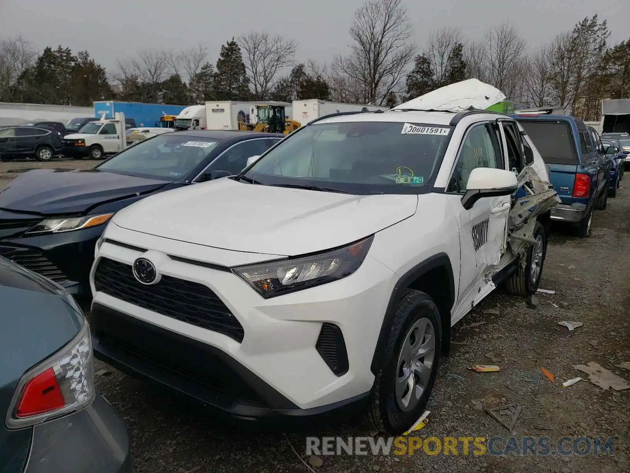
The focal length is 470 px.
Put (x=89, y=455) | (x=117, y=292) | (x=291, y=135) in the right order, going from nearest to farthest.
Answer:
(x=89, y=455), (x=117, y=292), (x=291, y=135)

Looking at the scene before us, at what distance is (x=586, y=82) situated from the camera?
40.2 m

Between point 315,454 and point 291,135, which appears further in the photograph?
point 291,135

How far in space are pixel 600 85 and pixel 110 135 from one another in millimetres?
40912

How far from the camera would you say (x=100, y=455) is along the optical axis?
1.37 meters

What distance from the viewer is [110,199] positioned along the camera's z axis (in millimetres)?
4164

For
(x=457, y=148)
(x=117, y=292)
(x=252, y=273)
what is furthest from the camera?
(x=457, y=148)

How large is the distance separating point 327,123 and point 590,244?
5848 millimetres

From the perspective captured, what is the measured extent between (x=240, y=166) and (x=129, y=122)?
30.7 meters

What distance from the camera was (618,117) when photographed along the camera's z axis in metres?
29.3

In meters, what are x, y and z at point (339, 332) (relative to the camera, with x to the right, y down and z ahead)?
(0.11, 0.43, 2.09)

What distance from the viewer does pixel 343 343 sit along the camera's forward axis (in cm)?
211

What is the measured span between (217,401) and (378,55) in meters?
46.9

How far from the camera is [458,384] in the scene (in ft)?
10.9

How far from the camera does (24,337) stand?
4.18 feet

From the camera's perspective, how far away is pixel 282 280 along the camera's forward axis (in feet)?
6.84

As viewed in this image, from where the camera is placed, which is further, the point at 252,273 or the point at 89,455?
the point at 252,273

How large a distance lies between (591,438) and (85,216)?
13.0 ft

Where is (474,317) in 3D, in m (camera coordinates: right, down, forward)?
(1.55, 0.79, 4.56)

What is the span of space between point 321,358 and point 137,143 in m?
4.73

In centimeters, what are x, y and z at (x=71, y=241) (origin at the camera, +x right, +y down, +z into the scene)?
(-195, 4, 376)

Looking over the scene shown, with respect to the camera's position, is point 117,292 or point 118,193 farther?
point 118,193

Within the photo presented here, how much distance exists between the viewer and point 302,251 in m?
2.13
